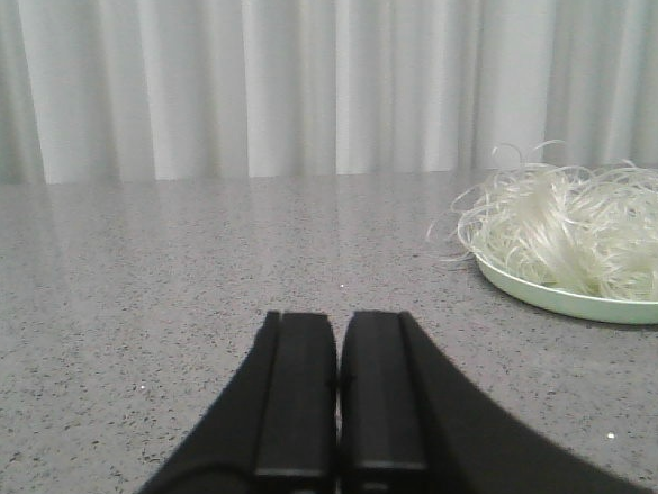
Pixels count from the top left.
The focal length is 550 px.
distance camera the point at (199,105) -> Approximately 0.77 m.
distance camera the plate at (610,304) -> Approximately 0.34 m.
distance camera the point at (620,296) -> Approximately 0.35 m.
